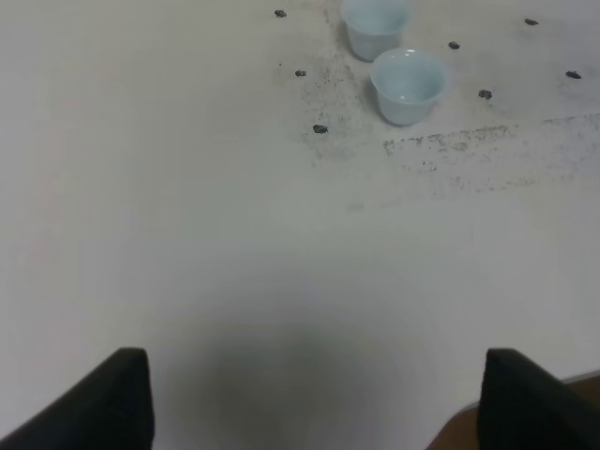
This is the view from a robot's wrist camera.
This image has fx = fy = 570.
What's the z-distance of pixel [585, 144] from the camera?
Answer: 16.4 inches
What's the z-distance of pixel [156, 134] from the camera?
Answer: 16.4 inches
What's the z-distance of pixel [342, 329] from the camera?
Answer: 13.0 inches
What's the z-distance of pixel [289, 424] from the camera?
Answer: 11.8 inches
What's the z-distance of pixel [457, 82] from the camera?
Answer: 17.9 inches
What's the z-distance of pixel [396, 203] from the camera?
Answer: 15.1 inches
